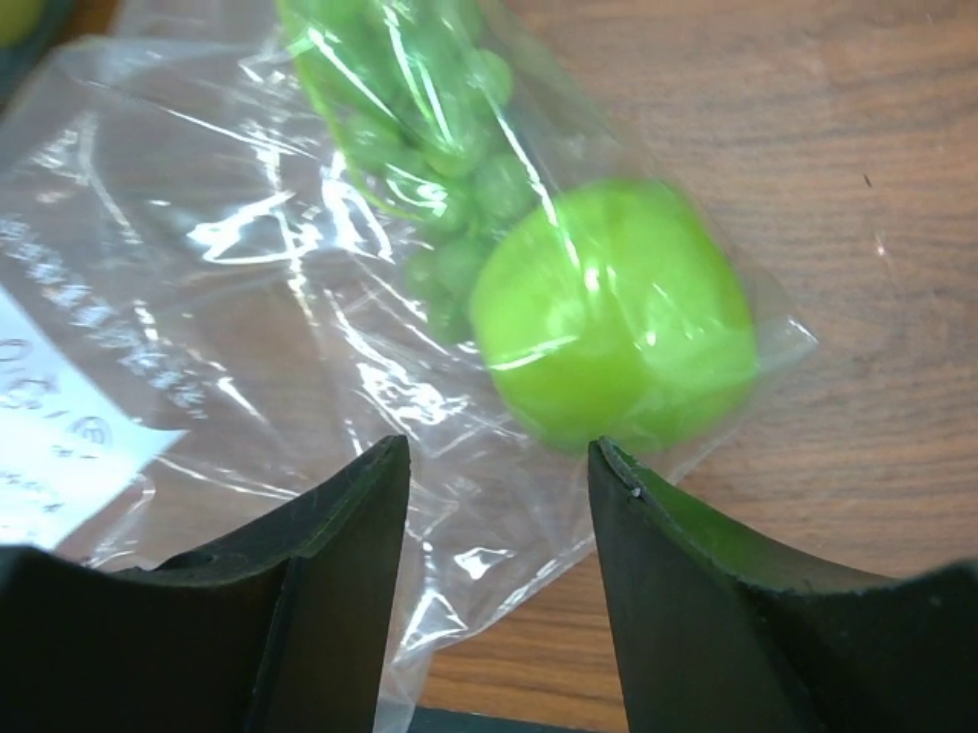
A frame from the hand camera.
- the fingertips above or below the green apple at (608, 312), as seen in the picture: below
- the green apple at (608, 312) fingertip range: 0.04 m
